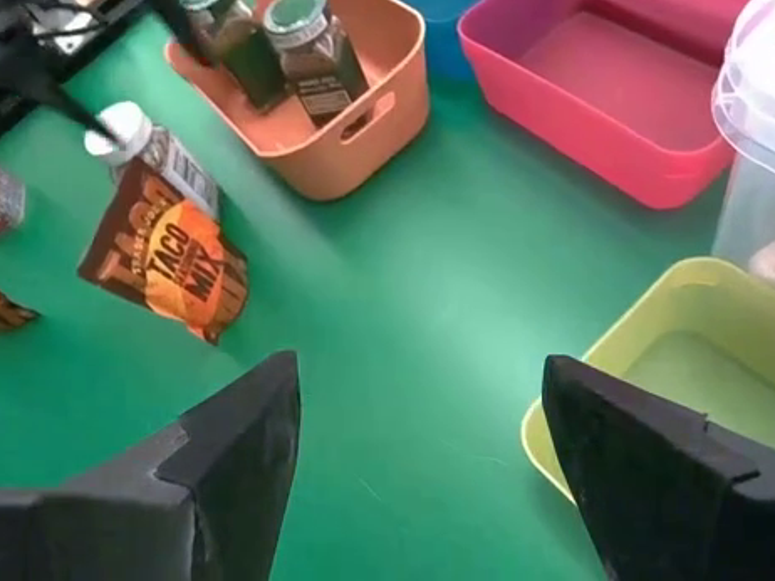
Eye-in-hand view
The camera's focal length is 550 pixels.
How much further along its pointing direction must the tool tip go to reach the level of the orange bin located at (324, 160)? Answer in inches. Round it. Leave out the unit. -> 11
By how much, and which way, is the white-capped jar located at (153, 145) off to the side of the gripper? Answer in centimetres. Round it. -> left: 17
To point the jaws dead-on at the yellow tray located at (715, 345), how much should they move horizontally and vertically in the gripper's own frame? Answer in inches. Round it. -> right: 7 / down: 3
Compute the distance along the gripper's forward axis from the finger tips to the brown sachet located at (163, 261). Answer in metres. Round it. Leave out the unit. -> 0.23
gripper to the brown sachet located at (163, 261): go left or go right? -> left
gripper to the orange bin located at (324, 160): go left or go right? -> left
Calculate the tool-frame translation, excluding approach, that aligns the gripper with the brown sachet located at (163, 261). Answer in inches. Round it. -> left: 6 / down: 2
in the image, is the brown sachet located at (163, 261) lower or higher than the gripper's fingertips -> higher
